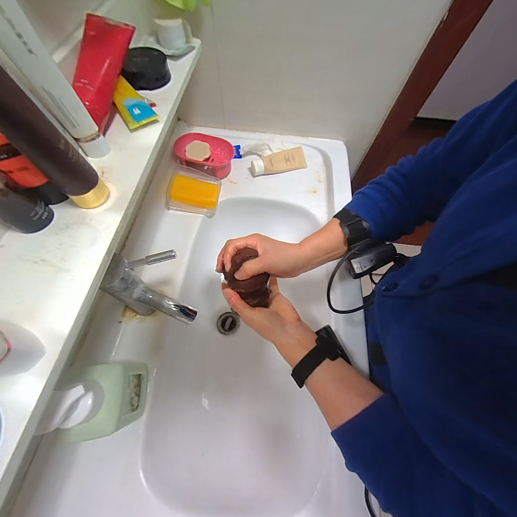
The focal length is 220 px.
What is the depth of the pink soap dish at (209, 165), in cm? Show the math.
Edges: (173, 143), (231, 167)
Real size ≈ 16.6 cm
Size in the image = √((231 - 173)² + (167 - 143)²) = 63 px
Depth = focal length · real size / size in the image = 220 · 16.6 / 63 = 58.0 cm
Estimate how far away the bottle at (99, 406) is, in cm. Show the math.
Edges: (43, 413), (147, 393)
Real size ≈ 14.5 cm
Size in the image = √((147 - 43)² + (413 - 393)²) = 106 px
Depth = focal length · real size / size in the image = 220 · 14.5 / 106 = 30.1 cm
